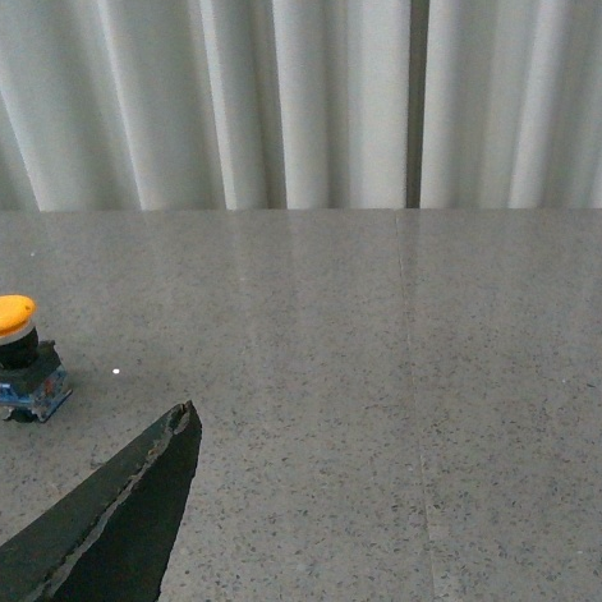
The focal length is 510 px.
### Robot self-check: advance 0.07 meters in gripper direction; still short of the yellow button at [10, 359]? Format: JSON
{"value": true}

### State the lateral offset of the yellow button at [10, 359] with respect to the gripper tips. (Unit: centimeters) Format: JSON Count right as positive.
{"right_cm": -21.4}

